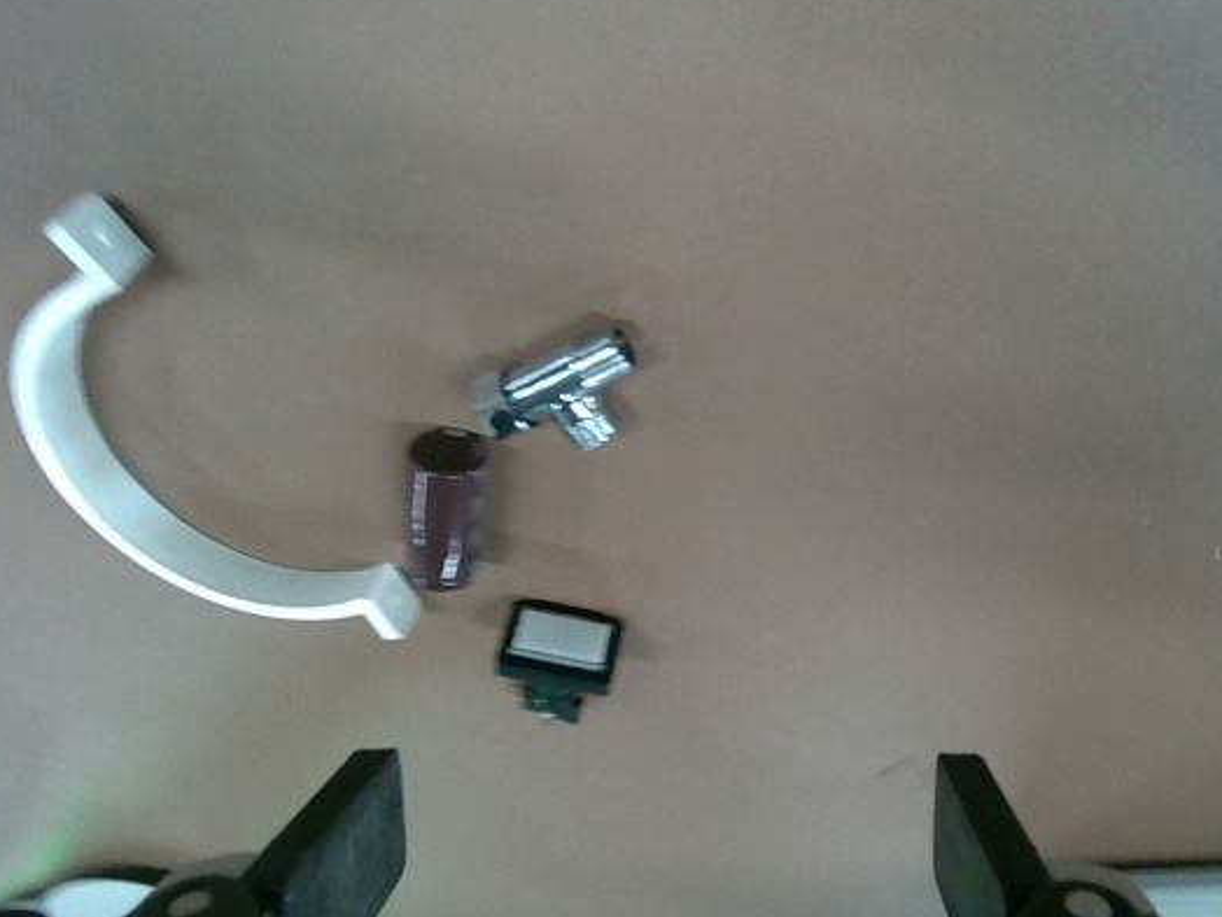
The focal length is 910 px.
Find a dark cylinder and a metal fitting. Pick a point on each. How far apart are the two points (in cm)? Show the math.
Dark cylinder: pixel (446, 507), depth ≈ 34.2 cm
Metal fitting: pixel (567, 386), depth ≈ 31.5 cm
Gap in the image plane ≈ 6.7 cm
Depth gap = 34.2 - 31.5 = 2.7 cm
Total distance = sqrt(gap in the image plane^2 + depth gap^2) = sqrt(6.7^2 + 2.7^2) = 7.2 cm
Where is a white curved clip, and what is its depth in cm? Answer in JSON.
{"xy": [138, 521], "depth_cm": 37.3}
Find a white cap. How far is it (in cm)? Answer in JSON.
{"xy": [558, 652], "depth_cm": 38.3}
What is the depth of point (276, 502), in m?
0.378
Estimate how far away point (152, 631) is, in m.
0.428
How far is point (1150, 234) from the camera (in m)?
0.291
